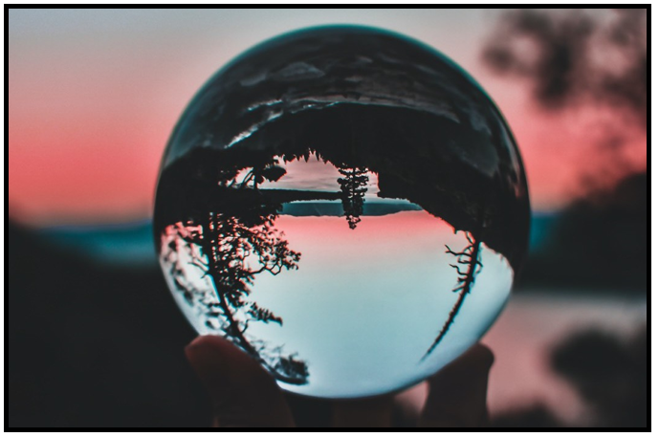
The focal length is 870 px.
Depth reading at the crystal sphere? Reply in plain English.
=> The depth of the crystal sphere is 17.8 cm.
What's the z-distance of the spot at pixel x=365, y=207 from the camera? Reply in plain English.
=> The photo places the spot at pixel x=365, y=207 at a depth of 17.8 cm.
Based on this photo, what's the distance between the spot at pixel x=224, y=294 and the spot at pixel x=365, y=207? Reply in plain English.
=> The segment joining the spot at pixel x=224, y=294 and the spot at pixel x=365, y=207 has a length of 3.7 cm.
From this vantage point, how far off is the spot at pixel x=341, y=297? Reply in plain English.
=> The distance between the lens and the spot at pixel x=341, y=297 is 17.9 cm.
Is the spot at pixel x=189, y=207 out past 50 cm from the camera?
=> Nope.
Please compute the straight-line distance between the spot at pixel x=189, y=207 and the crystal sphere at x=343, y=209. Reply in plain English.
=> distance from the spot at pixel x=189, y=207 to the crystal sphere at x=343, y=209 is roughly 3.5 cm
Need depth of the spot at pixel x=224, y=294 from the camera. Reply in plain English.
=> The camera is separated from the spot at pixel x=224, y=294 by 18.8 cm.
